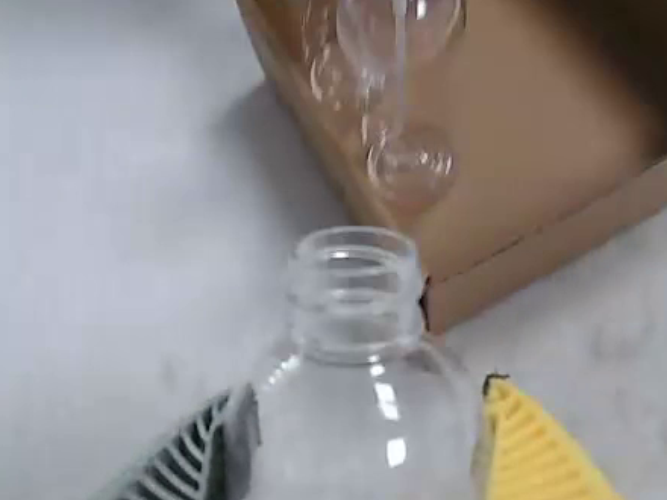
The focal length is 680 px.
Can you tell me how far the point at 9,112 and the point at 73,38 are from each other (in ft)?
0.18

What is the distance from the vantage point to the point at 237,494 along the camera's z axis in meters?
0.11

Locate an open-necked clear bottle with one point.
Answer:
(356, 367)

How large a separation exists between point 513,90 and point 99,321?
22.0 centimetres

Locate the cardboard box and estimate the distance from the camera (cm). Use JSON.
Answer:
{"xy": [551, 237], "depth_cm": 26.2}

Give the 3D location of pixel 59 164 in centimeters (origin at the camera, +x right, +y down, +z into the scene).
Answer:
(-13.6, -4.3, 34.3)

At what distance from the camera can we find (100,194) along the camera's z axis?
0.33m

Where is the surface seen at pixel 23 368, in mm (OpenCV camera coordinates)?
(-136, 52, 299)

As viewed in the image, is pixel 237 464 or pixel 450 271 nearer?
pixel 237 464

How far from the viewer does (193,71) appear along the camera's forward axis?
35.4 cm

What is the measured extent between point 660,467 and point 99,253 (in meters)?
0.25

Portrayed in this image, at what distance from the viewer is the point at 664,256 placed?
280mm

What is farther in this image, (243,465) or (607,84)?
(607,84)

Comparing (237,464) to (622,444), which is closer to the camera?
(237,464)

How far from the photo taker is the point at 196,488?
3.85 inches

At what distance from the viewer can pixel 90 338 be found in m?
0.30

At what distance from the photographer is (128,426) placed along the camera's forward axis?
278 mm

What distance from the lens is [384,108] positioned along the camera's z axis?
34.0cm

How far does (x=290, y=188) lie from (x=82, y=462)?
0.15 meters
